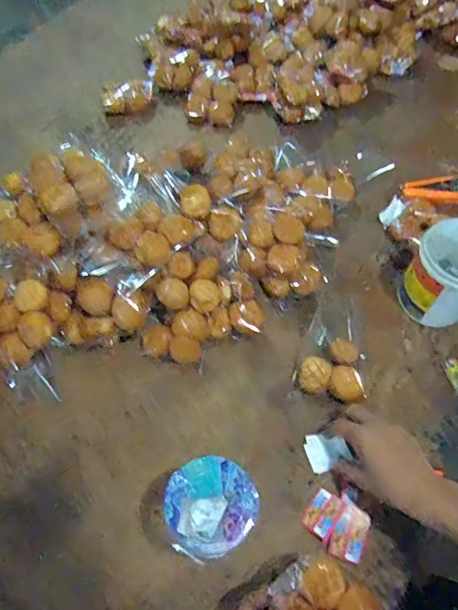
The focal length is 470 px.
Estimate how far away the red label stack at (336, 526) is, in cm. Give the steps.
Edge pixels: (311, 500), (363, 550)
True size ≈ 8.9 cm
Size in pixels = √((363 - 311)² + (550 - 500)²) = 72 px
Distance = focal length × true size / size in pixels = 470 × 8.9 / 72 = 58.1 cm
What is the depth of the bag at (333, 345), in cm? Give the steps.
Edge pixels: (344, 301), (344, 403)
True size ≈ 15.0 cm
Size in pixels = 403 - 301 = 102 px
Distance = focal length × true size / size in pixels = 470 × 15.0 / 102 = 69.1 cm
